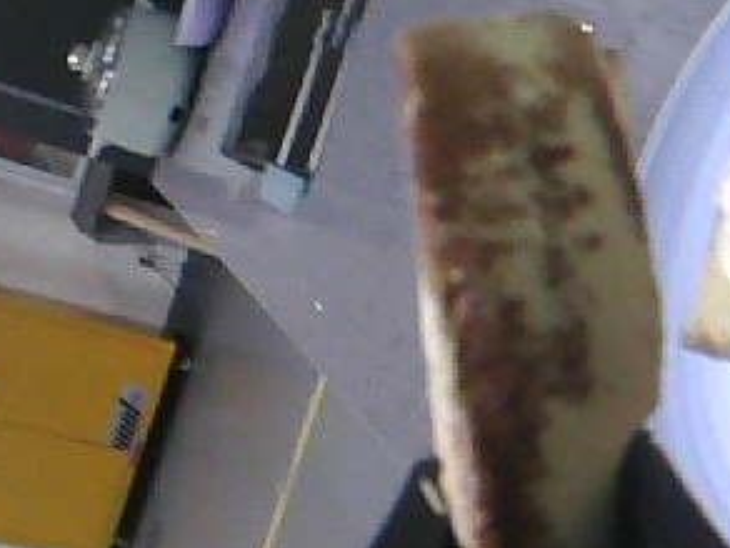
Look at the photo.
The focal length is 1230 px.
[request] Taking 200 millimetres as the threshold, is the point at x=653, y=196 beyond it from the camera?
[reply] yes
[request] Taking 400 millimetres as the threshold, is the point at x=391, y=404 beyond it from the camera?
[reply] yes
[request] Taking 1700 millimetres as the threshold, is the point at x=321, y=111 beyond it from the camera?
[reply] no
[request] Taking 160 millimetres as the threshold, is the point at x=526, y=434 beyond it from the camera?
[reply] no
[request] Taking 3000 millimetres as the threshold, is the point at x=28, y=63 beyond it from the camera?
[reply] no
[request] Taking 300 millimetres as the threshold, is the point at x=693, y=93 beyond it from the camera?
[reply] yes
